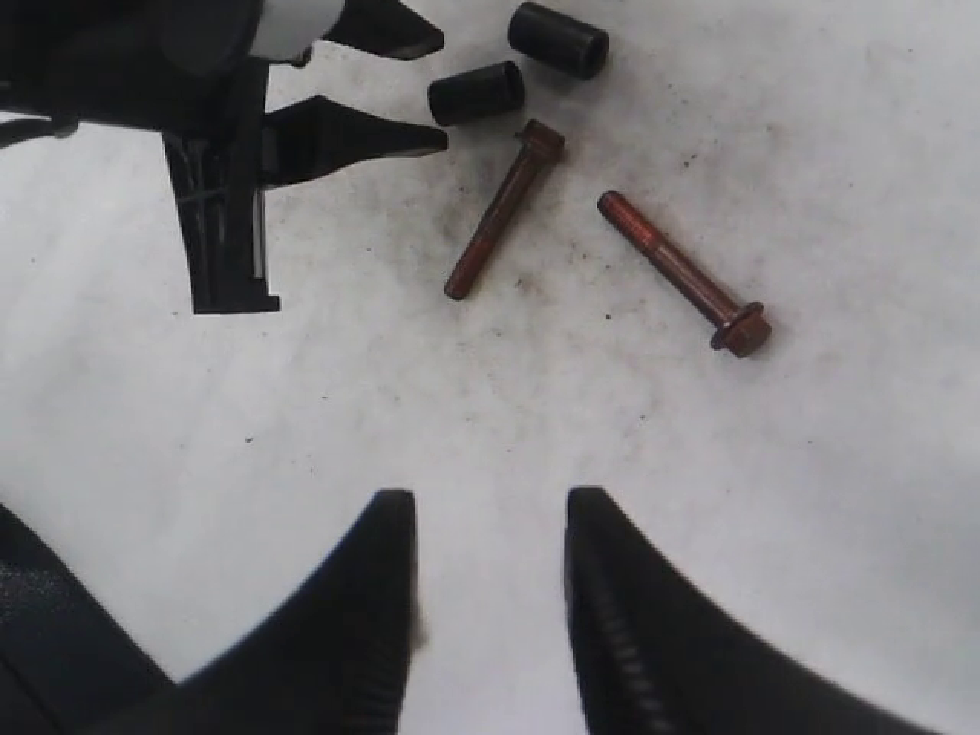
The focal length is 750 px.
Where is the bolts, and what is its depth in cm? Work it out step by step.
Location: (504, 209)
Edges: (465, 298), (549, 129)
Size in pixels = √((549 − 465)² + (298 − 129)²) = 189 px
True size ≈ 7.1 cm
Distance from the camera = focal length × true size ÷ size in pixels = 750 × 7.1 ÷ 189 = 28.2 cm
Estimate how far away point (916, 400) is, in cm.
22.3
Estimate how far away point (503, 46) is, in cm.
29.3
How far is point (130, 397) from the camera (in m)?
0.38
